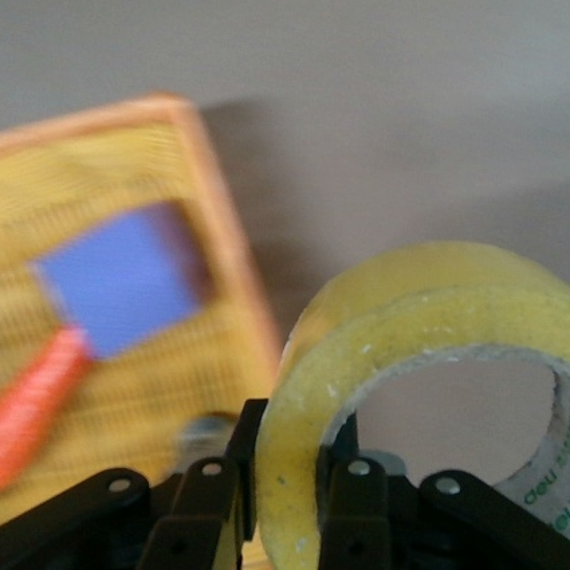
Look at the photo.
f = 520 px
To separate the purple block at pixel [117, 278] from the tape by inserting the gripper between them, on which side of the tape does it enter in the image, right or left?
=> Left
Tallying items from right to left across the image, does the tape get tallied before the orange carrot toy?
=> Yes
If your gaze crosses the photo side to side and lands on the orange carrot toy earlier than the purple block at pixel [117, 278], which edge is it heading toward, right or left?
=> Right
